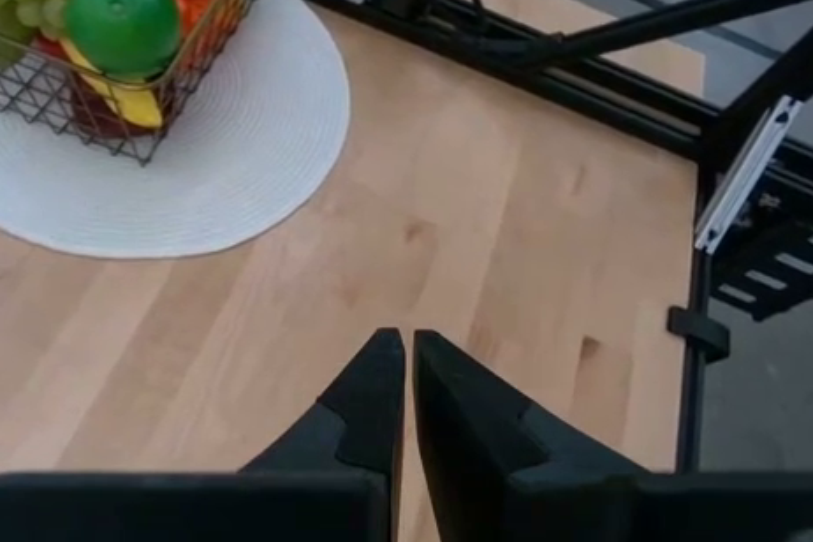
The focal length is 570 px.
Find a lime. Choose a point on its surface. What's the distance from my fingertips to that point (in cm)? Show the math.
Where the fingertips would meet: at (405, 360), depth: about 11.0 cm
Lime: at (124, 14), depth: about 33.1 cm
Forward = object depth - fingertip depth = 33.1 - 11.0 = 22.1 cm
Right of the fingertips: about -14.4 cm
Down from the fingertips: about -16.3 cm
Total distance = sqrt(forward^2 + right^2 + down^2) = sqrt(22.1^2 + (-14.4)^2 + (-16.3)^2) = 31.0 cm
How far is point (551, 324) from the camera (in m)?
0.477
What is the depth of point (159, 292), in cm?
42.9
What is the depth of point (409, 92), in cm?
56.9
